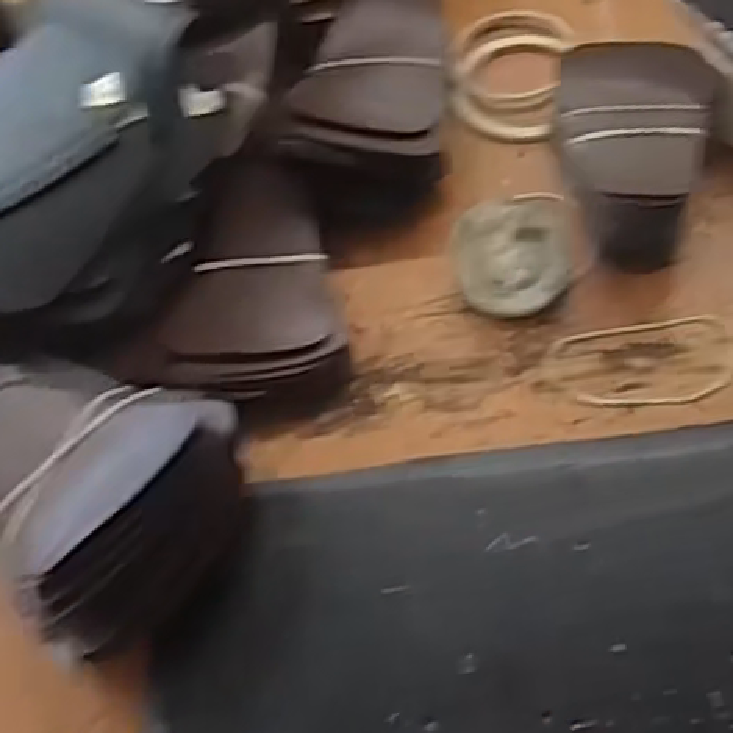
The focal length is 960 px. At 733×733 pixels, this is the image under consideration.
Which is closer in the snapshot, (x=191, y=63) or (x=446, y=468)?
(x=446, y=468)

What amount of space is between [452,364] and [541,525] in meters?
0.110

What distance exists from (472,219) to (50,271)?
8.68 inches

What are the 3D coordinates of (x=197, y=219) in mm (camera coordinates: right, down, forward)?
(-93, -83, 547)

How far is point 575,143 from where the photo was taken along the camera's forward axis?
0.517m

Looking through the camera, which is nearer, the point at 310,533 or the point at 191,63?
the point at 310,533

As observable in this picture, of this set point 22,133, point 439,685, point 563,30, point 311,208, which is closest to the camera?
point 439,685

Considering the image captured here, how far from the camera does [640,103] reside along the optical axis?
0.513 metres

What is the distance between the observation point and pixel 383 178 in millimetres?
547

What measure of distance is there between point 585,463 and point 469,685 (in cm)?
11.5

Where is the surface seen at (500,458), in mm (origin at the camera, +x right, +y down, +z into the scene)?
(65, 44, 460)

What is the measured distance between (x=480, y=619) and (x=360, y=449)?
117 mm

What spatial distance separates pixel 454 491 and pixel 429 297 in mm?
126

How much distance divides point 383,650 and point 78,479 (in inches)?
6.16

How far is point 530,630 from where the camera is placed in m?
0.412

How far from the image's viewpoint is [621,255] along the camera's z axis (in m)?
0.519

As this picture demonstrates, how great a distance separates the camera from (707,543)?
1.348 feet

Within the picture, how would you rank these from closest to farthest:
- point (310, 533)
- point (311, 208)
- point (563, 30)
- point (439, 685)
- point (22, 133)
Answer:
point (439, 685), point (310, 533), point (22, 133), point (311, 208), point (563, 30)

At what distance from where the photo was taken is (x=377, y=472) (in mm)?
461

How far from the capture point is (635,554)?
16.47 inches

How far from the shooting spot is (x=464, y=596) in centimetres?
42.3

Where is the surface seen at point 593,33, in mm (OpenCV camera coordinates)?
(153, -226, 622)

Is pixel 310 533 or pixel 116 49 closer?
pixel 310 533
